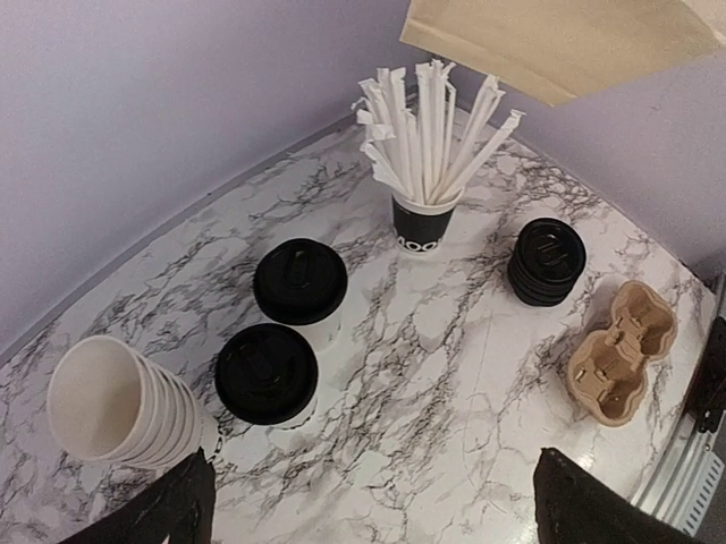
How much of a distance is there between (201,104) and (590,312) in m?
0.609

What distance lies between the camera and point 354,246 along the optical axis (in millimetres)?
510

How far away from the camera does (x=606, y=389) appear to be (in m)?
0.397

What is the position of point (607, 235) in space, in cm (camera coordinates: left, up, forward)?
(-38.0, 7.2, 53.1)

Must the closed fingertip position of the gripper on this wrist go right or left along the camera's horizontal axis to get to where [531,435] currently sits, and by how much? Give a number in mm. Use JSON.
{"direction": "right", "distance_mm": 177}

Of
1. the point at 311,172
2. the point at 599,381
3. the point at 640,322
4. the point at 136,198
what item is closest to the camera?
the point at 599,381

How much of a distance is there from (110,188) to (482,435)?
569mm

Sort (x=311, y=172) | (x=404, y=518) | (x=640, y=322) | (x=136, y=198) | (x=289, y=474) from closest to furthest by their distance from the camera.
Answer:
(x=404, y=518)
(x=289, y=474)
(x=640, y=322)
(x=136, y=198)
(x=311, y=172)

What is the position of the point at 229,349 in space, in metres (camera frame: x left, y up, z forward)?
(0.117, -0.058, 0.301)

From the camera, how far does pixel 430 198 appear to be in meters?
0.439

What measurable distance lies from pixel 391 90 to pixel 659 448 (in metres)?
0.523

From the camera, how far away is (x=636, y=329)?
1.436 ft

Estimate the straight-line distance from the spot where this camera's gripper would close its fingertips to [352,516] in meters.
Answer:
0.303

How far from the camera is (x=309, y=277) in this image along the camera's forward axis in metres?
0.342

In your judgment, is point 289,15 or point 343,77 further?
point 343,77

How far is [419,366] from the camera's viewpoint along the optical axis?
421 millimetres

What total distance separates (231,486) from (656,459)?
49.9 cm

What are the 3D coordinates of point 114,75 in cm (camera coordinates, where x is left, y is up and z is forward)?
(31.0, 24.7, 34.6)

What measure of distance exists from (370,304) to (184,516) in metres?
0.393

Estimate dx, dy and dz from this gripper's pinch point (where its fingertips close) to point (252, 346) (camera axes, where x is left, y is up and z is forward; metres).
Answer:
(0.099, -0.002, 0.214)

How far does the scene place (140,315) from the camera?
449 mm

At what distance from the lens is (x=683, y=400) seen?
0.383 meters

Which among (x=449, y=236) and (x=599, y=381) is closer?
(x=599, y=381)

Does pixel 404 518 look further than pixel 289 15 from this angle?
No

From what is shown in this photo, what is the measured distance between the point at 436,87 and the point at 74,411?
447 millimetres

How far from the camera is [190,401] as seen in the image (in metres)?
0.285

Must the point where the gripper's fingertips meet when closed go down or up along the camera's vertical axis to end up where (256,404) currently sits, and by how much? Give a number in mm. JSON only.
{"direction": "down", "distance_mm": 44}
